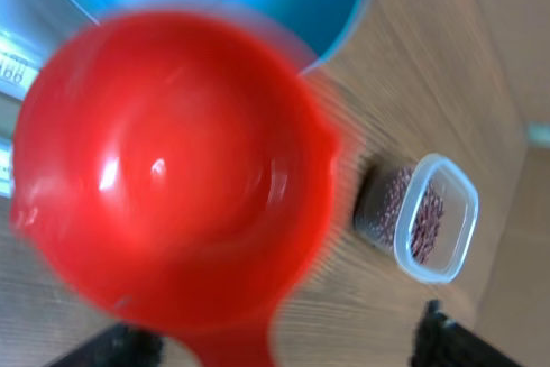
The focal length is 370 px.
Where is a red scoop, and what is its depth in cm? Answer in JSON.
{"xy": [172, 164], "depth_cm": 9.0}
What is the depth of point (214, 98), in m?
0.087
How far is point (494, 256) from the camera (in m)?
0.765
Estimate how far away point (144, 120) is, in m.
0.087
